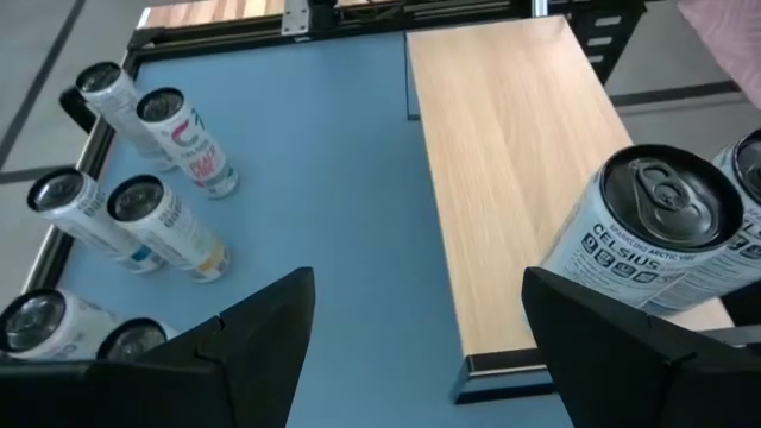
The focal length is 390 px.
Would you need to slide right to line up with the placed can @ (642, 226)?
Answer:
yes
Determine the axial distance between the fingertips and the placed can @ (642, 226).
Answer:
About 0.056 m along the axis.
